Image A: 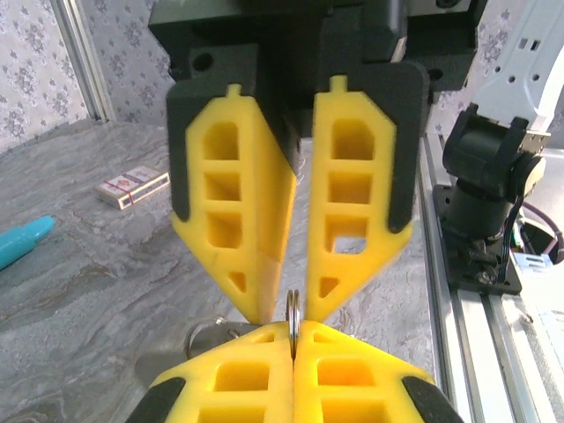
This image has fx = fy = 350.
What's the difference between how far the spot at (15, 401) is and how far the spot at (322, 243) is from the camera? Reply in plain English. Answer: Around 17.6 cm, I think.
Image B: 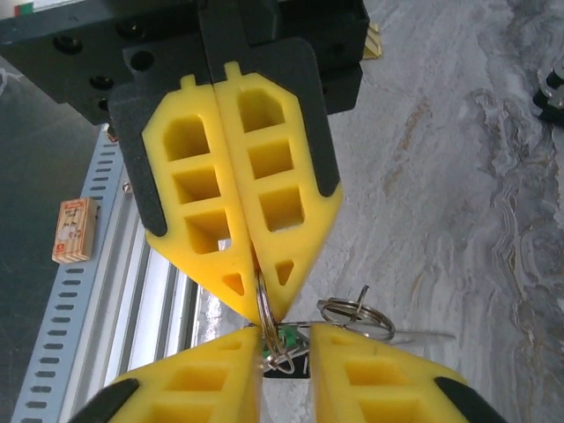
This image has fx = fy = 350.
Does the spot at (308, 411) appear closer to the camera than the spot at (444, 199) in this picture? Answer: Yep.
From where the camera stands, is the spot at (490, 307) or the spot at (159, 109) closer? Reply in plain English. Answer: The spot at (159, 109) is in front.
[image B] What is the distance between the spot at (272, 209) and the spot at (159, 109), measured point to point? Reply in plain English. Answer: Best guess: 3.7 cm.
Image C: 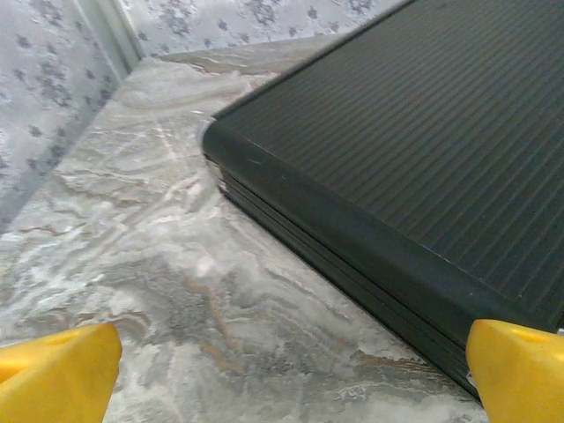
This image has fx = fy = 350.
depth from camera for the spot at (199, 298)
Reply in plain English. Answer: Roughly 20.1 cm from the viewpoint.
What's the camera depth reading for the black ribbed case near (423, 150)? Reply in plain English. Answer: 15.7 cm, roughly.
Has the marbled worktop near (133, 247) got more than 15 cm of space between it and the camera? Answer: Yep.
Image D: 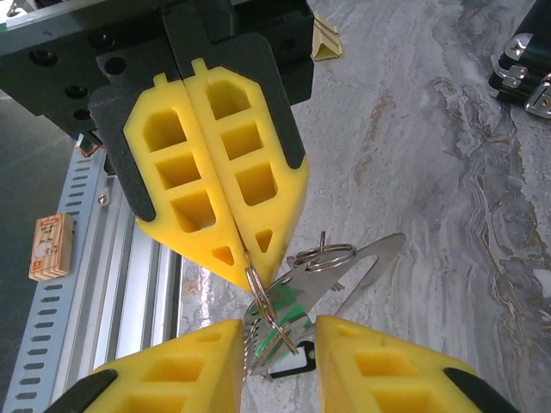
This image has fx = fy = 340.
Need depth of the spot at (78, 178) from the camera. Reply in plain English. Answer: Around 36.1 cm.
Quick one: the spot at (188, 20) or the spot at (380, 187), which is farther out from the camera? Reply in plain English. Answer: The spot at (380, 187) lies farther out.
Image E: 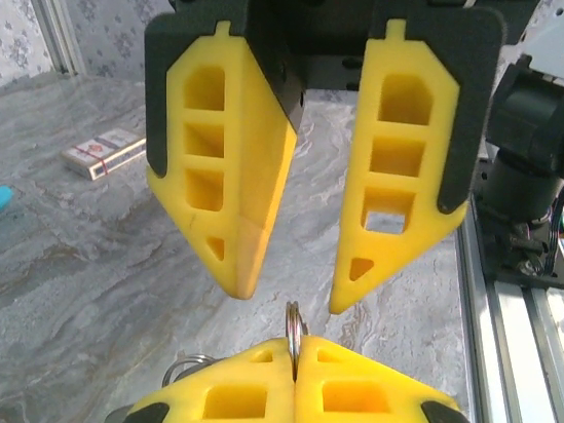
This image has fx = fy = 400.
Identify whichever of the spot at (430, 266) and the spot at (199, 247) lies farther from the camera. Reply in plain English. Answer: The more distant is the spot at (430, 266).
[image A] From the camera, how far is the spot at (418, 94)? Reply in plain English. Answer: 8.0 cm.
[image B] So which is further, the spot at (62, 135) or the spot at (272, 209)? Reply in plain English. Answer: the spot at (62, 135)
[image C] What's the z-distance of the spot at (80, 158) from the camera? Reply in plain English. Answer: I'd estimate 32.1 cm.
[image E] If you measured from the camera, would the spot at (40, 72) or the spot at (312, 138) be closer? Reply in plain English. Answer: The spot at (312, 138).
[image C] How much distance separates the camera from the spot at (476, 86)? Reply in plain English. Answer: 18.2 cm, roughly.
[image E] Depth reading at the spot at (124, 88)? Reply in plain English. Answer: Estimated at 67.2 cm.
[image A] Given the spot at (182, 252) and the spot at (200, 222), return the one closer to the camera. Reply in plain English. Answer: That's the spot at (200, 222).
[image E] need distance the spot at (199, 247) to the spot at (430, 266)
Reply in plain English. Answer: 30.1 cm or so.
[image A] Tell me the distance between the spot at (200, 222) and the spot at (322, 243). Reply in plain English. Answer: ~3.4 cm
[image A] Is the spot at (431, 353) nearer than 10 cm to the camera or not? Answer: Nope.
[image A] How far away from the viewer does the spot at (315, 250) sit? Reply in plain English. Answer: 8.9 cm.
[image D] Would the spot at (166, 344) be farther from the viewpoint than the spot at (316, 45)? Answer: Nope.
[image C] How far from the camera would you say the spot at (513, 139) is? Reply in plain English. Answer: That's 15.2 cm.
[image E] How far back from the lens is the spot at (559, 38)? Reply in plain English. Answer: Maybe 29.9 cm.
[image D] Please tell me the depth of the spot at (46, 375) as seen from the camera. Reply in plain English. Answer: The spot at (46, 375) sits about 27.0 cm away.
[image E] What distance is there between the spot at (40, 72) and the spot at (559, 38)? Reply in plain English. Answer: Looks like 83.1 cm.
